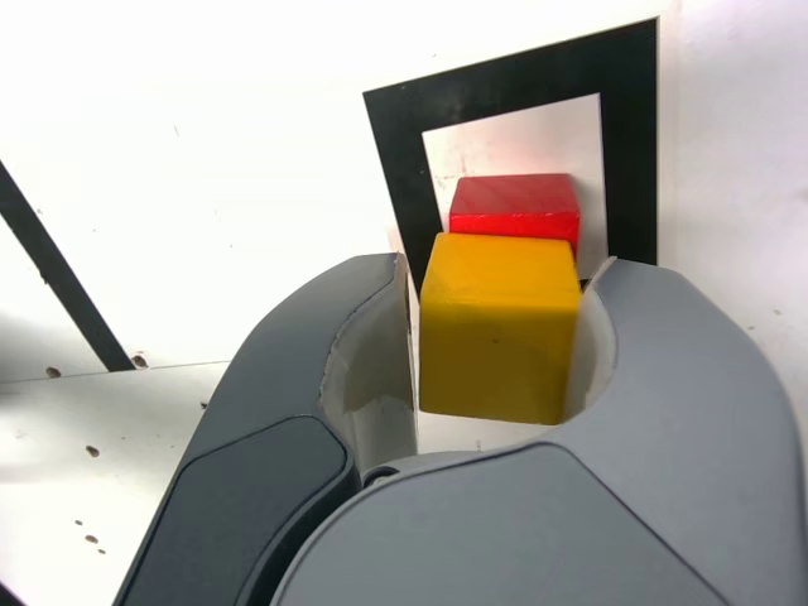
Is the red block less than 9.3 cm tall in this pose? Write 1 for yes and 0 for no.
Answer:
1
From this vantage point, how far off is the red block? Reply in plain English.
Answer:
The scene depth at the red block is 15.1 cm.
